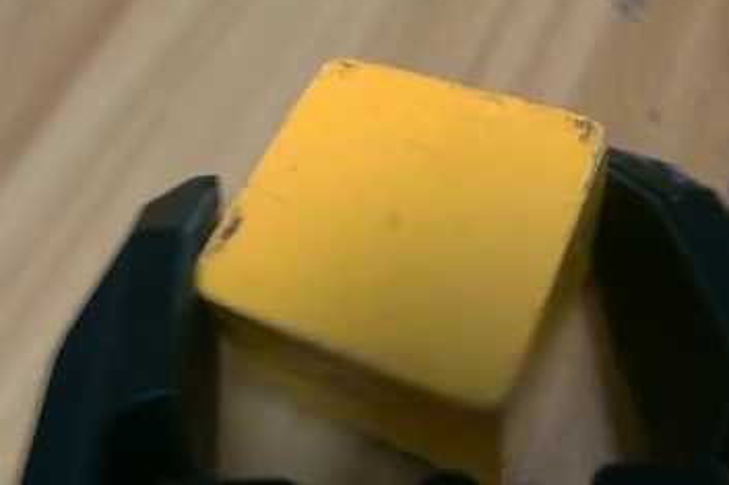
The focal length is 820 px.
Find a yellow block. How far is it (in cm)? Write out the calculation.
Location: (387, 267)
Endpoints: (249, 183), (554, 309)
Size in pixels = sqrt((554 - 249)^2 + (309 - 183)^2) = 330 px
Physical size: about 4.0 cm
Distance from the camera = focal length * physical size / size in pixels = 820 * 4.0 / 330 = 9.9 cm
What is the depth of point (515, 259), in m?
0.09
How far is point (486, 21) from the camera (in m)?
0.16
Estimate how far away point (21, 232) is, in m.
0.16
